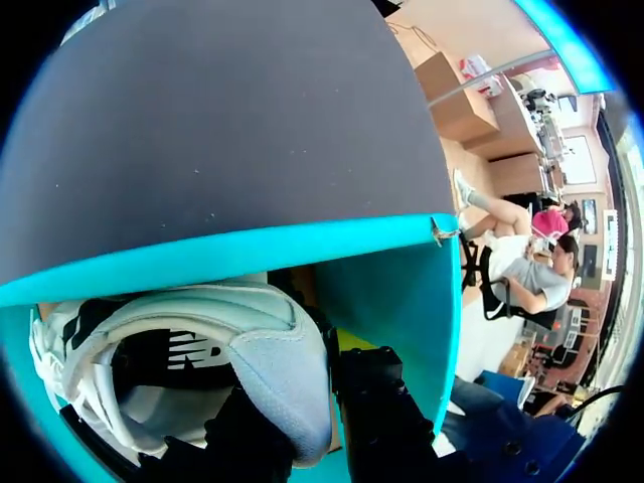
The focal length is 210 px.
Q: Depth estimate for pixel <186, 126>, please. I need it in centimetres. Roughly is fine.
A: Approximately 14 cm.
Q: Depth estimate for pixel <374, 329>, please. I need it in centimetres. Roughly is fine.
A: Approximately 10 cm.
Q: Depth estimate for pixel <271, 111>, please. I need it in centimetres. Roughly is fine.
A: Approximately 17 cm.
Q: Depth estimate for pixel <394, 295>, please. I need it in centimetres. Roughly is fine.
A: Approximately 9 cm.
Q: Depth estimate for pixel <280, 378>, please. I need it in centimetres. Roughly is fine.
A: Approximately 6 cm.
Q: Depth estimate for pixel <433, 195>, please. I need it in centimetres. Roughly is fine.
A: Approximately 25 cm.
